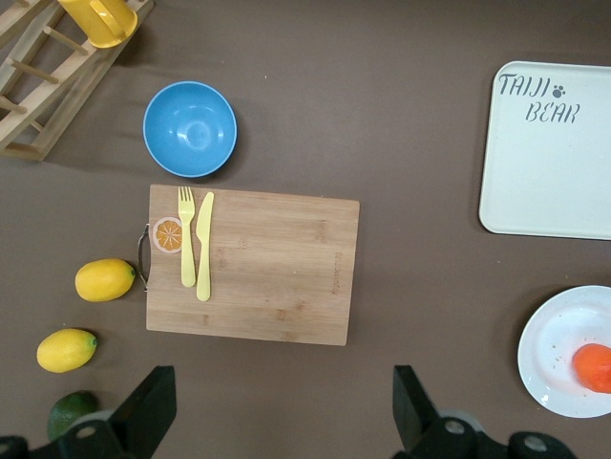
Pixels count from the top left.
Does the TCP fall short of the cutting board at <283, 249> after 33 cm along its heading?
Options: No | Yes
Yes

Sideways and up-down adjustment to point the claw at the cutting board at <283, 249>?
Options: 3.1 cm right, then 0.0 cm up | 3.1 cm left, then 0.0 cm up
3.1 cm left, then 0.0 cm up

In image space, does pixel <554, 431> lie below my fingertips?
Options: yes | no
yes

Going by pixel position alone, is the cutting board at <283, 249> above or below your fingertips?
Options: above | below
above

